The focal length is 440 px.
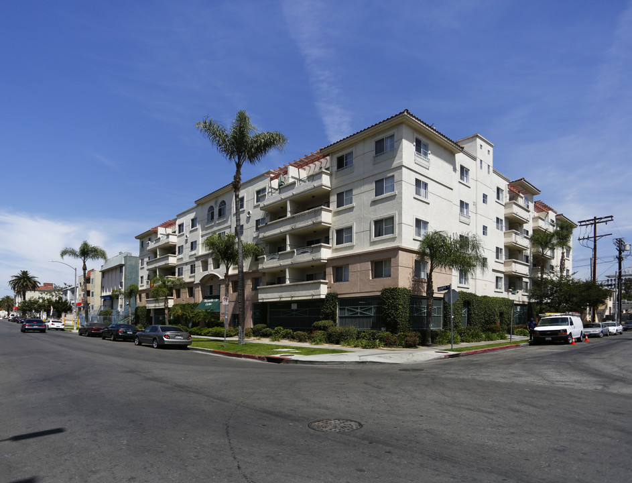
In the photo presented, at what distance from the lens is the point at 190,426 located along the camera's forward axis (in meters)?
7.19

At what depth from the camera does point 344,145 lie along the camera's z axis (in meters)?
33.3

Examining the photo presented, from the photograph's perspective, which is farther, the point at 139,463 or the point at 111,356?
the point at 111,356

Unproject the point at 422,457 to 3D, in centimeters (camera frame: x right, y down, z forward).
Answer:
(136, 274, 566)

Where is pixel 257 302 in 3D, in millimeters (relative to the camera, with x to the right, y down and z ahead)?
(-5324, 5538, 40562)

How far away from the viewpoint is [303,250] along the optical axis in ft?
113

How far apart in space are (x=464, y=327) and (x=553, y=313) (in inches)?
442

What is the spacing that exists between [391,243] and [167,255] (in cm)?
3523

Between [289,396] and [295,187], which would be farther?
[295,187]

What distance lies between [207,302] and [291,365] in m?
30.1

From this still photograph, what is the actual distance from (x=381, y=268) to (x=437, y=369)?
14455 millimetres

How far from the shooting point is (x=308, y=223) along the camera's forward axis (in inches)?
1342

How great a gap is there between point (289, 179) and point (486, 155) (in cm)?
1869

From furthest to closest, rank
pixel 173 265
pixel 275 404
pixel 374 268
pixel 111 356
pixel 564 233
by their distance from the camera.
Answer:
pixel 173 265
pixel 564 233
pixel 374 268
pixel 111 356
pixel 275 404

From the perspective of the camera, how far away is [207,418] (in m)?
7.80

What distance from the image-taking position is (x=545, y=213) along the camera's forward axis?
54.5 metres

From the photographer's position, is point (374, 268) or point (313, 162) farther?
point (313, 162)

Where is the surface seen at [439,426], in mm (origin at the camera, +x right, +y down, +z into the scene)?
(2021, 3010, 7242)

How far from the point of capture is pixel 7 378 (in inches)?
510

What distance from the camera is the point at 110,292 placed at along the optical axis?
253 ft

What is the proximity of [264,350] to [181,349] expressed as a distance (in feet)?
21.0

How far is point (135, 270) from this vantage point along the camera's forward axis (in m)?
72.6

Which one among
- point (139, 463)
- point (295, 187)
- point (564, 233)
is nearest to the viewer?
point (139, 463)
